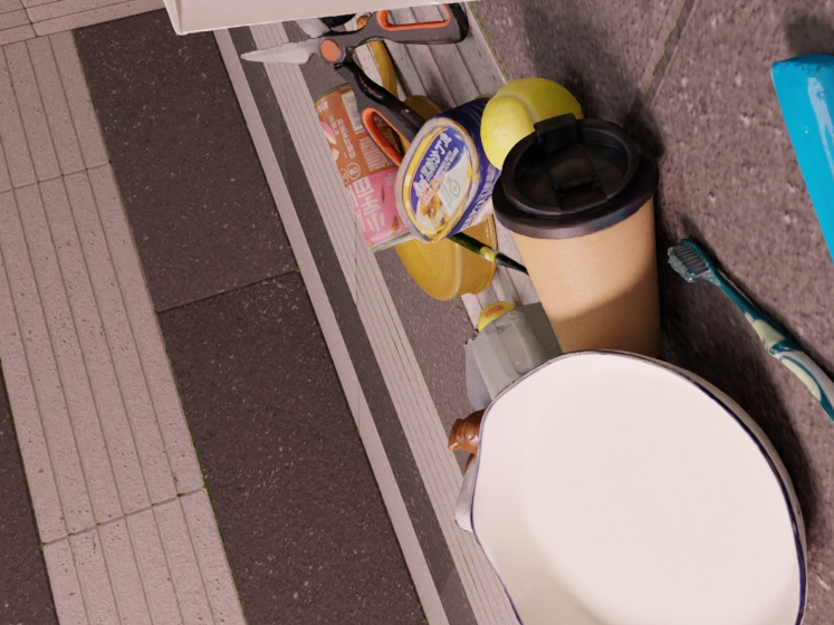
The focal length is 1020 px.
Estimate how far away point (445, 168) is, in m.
0.776
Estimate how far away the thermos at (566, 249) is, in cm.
58.6
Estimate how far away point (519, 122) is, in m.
0.603
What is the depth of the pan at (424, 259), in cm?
101.4
